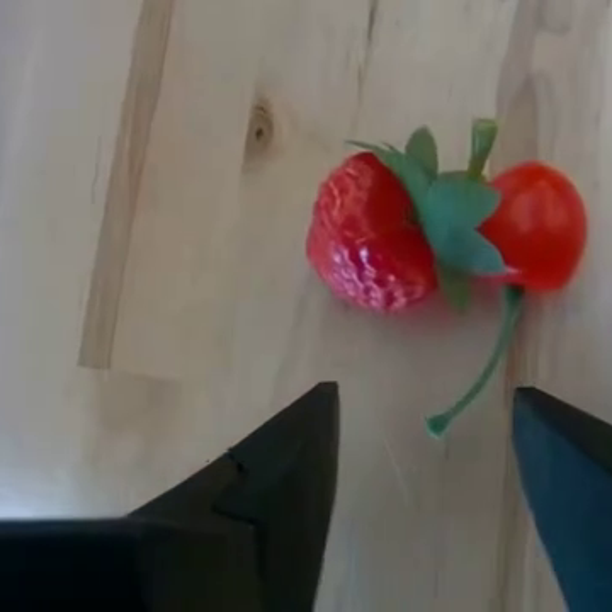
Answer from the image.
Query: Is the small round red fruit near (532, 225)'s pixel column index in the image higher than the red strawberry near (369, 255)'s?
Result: yes
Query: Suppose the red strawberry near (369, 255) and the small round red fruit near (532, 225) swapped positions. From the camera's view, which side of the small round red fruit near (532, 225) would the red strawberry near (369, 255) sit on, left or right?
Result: right
